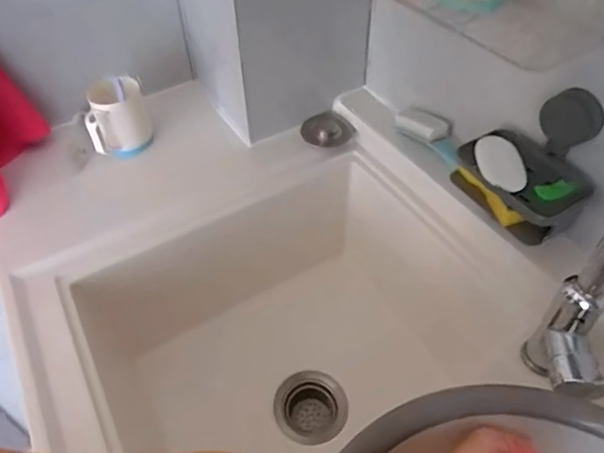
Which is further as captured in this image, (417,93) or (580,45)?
(417,93)

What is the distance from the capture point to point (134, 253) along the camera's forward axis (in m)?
0.708

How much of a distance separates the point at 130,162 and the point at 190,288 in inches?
9.09

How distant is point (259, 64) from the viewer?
0.859 metres

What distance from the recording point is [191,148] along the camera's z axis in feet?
2.727

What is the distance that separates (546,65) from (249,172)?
469mm

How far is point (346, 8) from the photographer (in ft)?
2.651

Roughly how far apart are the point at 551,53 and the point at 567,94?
11.3cm

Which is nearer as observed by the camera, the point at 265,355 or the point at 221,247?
the point at 221,247

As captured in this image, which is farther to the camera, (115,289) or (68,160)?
(68,160)

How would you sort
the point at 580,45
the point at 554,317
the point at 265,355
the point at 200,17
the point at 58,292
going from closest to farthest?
the point at 580,45 < the point at 554,317 < the point at 58,292 < the point at 200,17 < the point at 265,355

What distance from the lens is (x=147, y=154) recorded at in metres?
0.826

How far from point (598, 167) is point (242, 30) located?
1.702 ft

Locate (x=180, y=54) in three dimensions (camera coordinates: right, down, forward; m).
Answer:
(-0.211, -0.298, 0.858)

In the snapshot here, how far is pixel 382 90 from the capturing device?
870 millimetres

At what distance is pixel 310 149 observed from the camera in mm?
812

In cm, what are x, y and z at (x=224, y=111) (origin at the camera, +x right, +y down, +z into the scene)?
(-15.4, -22.8, 98.5)

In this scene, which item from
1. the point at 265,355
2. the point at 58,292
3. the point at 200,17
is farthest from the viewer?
the point at 265,355

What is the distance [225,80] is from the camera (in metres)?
0.919

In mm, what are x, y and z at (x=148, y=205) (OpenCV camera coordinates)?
(-254, -36, 826)

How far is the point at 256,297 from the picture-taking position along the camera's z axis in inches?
33.34

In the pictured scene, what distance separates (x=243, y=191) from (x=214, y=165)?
0.078 metres

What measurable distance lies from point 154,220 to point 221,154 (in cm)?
16.7
